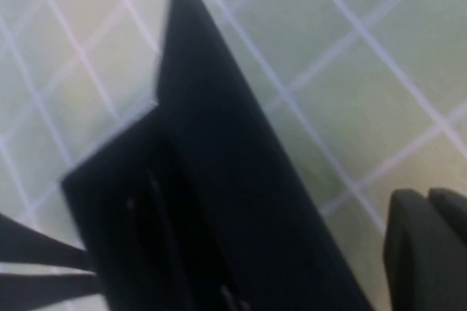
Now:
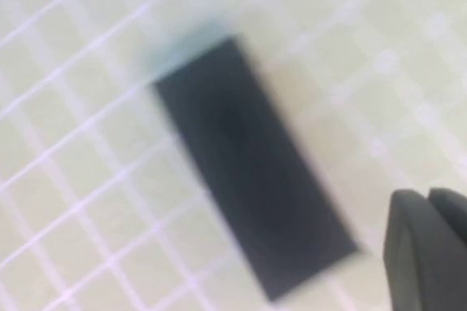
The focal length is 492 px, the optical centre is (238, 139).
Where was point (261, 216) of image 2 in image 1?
out of view
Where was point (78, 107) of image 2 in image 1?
[22, 179]
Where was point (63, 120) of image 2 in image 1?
[7, 194]
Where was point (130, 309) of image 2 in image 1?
out of view
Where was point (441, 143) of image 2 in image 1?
out of view
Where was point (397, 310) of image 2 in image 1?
on the gripper
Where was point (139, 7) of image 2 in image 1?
[89, 40]
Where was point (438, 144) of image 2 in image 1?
out of view
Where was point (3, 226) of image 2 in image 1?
out of view
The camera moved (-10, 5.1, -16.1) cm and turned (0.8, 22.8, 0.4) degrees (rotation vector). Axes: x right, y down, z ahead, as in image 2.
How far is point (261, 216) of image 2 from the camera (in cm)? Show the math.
Same point in image 1: out of view, so can't triangulate
Depth: about 31.6 cm
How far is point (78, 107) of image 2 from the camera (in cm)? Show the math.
Same point in image 1: (22, 179)
Lens distortion: small
Corrected for the turn = (22, 179) rotated by (-0.8, -22.8, -0.4) degrees = (-281, 203)
Shift in x = -281 - 78 = -359 px
Pixels from centre = -281 - 238 = -519 px
Depth = (focal length * move right - pixels from centre * move ahead) / shift = (492 * (-10) - (-519) * (-16.1)) / (-359) = (-4920 - 8355.9) / (-359) = -13275.9 / (-359) = 37.0 cm
